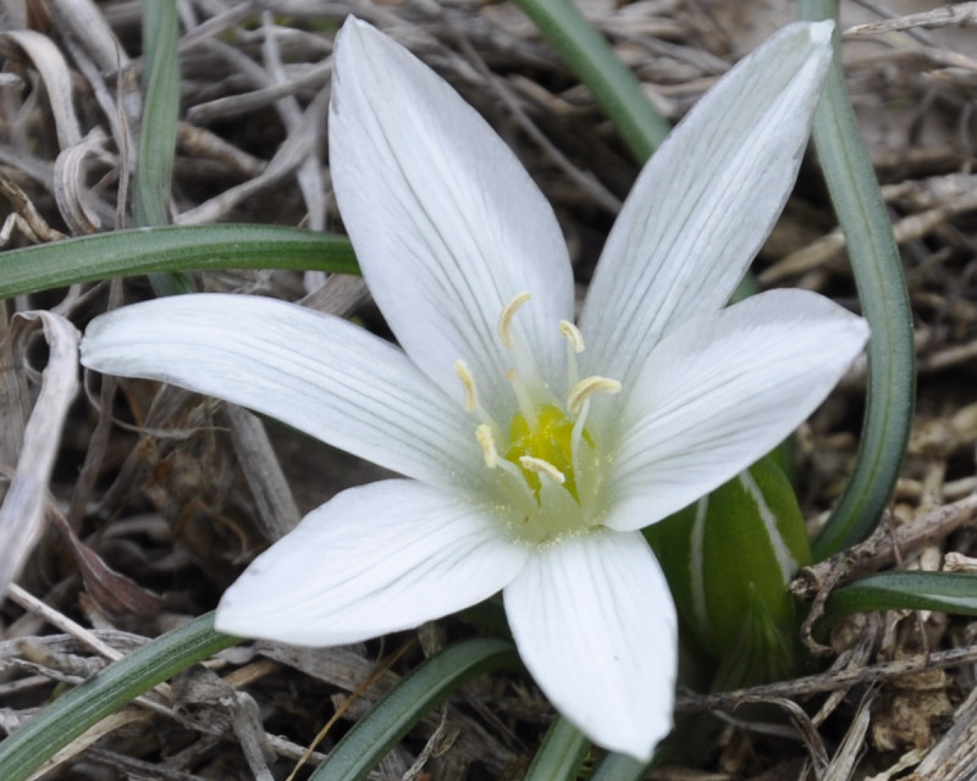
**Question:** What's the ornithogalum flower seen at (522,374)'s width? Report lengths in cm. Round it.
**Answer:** 5 cm

